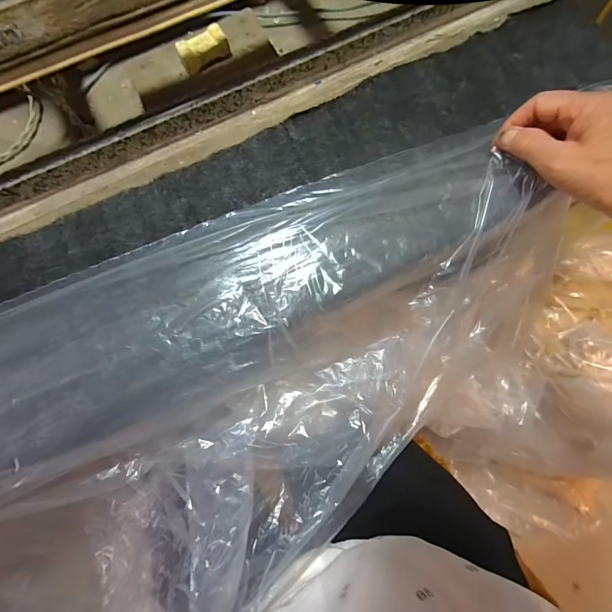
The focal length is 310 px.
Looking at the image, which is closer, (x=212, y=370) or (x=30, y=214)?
(x=212, y=370)

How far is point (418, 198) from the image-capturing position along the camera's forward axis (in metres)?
0.30

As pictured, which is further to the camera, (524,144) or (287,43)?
(287,43)

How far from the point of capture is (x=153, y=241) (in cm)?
30.2

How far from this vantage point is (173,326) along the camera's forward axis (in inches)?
11.11

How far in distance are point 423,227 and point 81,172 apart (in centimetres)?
33.8

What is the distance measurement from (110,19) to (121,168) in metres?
0.12

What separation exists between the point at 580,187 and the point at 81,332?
0.43 meters

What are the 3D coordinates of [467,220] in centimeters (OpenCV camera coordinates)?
(15.4, -8.2, 30.1)

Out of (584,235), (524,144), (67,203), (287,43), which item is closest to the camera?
(524,144)

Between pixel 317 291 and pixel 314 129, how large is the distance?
0.17 metres

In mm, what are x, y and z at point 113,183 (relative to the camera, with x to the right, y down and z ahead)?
(-196, -125, 321)

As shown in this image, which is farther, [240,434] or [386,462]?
[386,462]

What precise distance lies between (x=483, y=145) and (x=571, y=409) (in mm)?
574

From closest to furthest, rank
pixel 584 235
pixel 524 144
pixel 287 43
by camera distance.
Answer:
1. pixel 524 144
2. pixel 287 43
3. pixel 584 235

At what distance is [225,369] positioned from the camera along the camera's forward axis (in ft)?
0.92

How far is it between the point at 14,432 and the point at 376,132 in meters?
0.43

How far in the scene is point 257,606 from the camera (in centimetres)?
31.6

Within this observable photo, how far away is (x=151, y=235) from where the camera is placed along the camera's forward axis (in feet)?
0.99

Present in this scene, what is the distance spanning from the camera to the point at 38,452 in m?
0.27

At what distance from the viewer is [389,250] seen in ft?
0.96

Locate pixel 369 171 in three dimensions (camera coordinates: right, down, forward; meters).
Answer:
(0.062, -0.132, 0.308)

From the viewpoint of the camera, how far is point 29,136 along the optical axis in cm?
33.1
